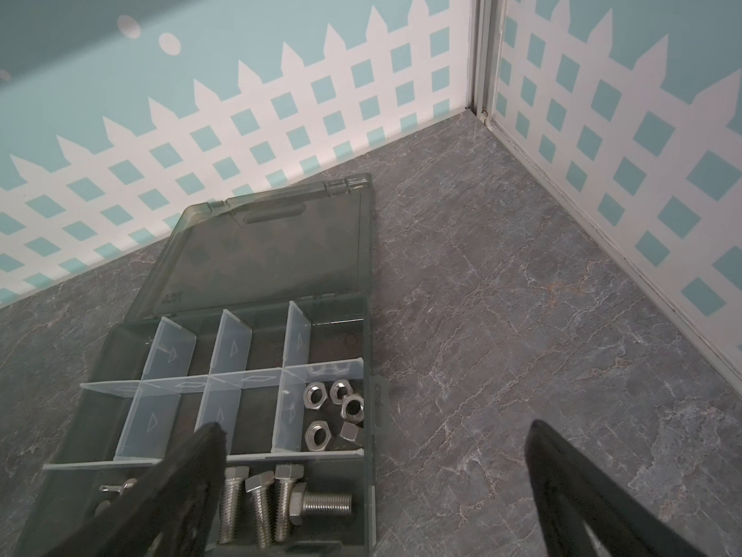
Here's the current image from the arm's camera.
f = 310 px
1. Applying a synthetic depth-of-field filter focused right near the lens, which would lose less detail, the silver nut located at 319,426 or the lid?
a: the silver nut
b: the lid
a: the silver nut
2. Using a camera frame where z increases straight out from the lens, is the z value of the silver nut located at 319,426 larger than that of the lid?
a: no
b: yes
a: no
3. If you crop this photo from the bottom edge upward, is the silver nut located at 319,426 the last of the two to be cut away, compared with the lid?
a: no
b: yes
a: no
